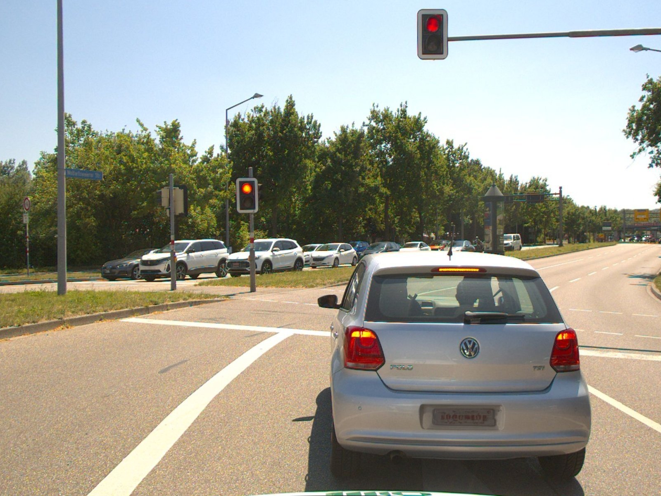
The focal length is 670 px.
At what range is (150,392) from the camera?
6827mm

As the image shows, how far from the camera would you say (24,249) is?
124ft

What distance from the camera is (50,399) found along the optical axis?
655 cm

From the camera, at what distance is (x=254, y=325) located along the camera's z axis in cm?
1228

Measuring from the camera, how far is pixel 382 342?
403cm

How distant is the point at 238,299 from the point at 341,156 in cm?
3644

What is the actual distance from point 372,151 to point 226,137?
2359cm

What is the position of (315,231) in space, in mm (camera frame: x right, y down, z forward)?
(-1431, -1454, 61911)

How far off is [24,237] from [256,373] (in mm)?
32956

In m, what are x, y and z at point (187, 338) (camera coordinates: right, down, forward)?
(-2.28, 1.37, 10.66)

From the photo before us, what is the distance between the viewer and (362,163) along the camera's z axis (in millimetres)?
54133

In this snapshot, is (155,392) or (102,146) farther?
(102,146)

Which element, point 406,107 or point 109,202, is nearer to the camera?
point 109,202

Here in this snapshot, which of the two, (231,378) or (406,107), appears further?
(406,107)

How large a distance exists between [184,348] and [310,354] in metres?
1.92

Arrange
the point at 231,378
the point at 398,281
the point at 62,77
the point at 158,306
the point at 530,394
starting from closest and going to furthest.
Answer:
1. the point at 530,394
2. the point at 398,281
3. the point at 231,378
4. the point at 158,306
5. the point at 62,77

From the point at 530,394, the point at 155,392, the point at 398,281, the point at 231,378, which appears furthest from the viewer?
the point at 231,378

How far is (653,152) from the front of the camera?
33.3 m

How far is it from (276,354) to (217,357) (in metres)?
0.81

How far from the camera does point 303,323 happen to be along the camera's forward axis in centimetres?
1290

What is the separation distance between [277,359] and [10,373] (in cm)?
319

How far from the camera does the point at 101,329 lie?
1176 cm

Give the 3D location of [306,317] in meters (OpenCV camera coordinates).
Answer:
(-0.49, 1.35, 13.72)
